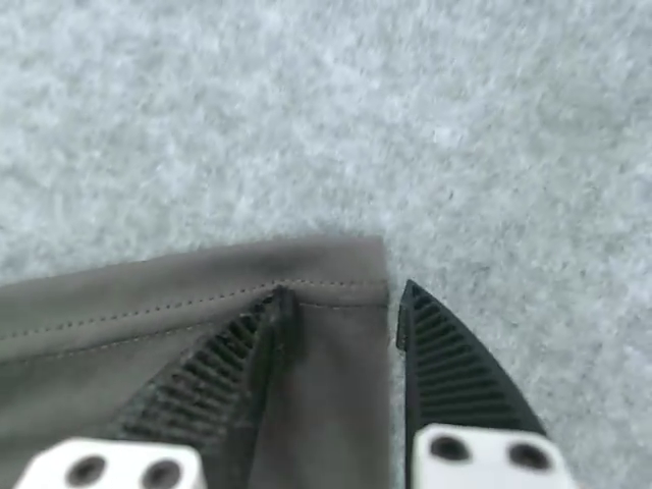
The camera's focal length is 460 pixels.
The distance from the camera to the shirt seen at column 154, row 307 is 11.4 cm.
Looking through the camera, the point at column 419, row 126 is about 12.6 cm away.
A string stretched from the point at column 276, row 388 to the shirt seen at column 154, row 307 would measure 3.7 cm.
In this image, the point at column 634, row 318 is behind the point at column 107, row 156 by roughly 2.6 cm.
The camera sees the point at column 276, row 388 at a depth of 12.1 cm.
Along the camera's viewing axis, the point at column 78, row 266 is 11.3 cm out.
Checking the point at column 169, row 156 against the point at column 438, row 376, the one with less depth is the point at column 438, row 376.
